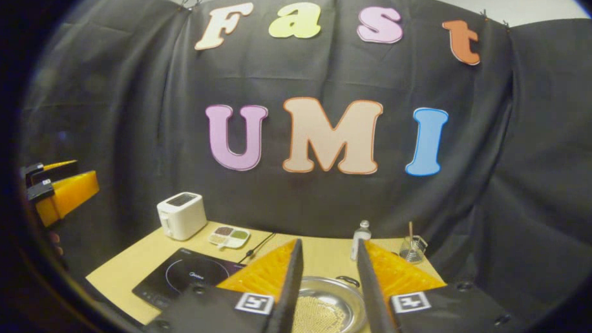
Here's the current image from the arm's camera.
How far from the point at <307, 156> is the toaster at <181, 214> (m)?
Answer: 0.584
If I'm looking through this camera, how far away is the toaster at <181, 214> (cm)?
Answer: 71.7
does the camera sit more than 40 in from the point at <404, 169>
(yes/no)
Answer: No
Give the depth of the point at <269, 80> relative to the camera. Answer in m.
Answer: 0.789
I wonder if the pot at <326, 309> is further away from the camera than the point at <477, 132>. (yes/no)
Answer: No
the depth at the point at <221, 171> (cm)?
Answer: 88.0
